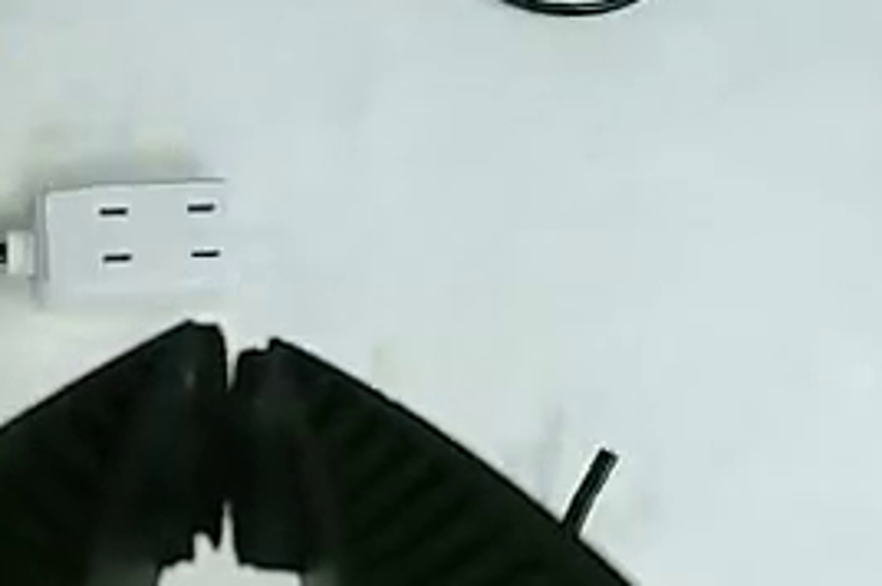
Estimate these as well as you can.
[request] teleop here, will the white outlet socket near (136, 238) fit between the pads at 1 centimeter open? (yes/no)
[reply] No.
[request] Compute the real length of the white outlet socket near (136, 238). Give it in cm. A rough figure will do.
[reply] 6
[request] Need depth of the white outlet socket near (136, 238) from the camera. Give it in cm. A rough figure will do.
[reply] 39
